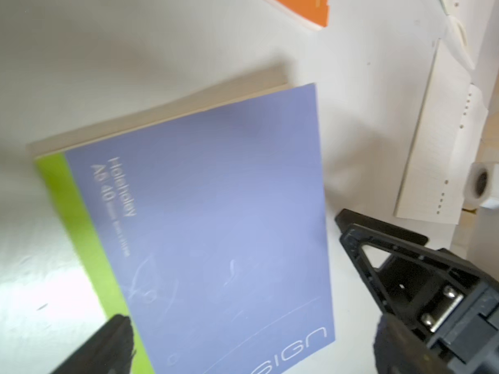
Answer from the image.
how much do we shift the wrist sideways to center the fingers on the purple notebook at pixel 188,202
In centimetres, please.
3.8 cm left
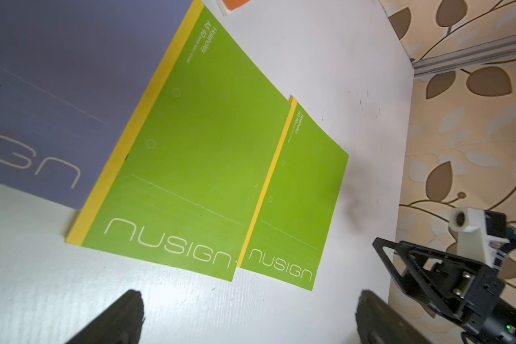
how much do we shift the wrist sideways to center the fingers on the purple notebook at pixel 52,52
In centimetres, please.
12.5 cm left
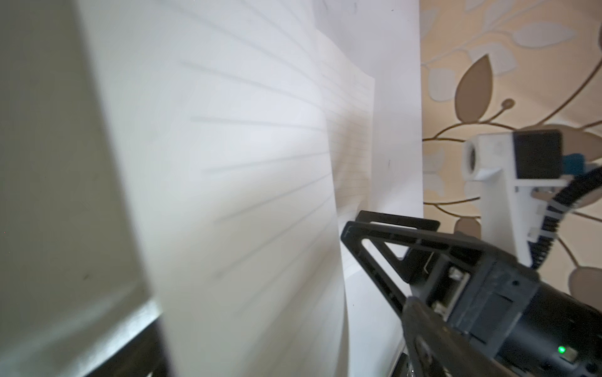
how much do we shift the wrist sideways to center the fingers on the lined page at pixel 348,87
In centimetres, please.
4.8 cm right
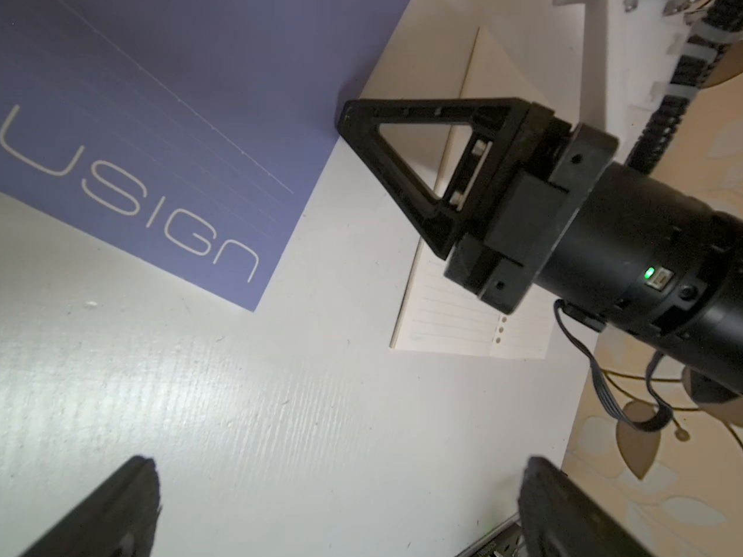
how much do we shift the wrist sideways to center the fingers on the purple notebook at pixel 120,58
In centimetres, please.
7.4 cm left
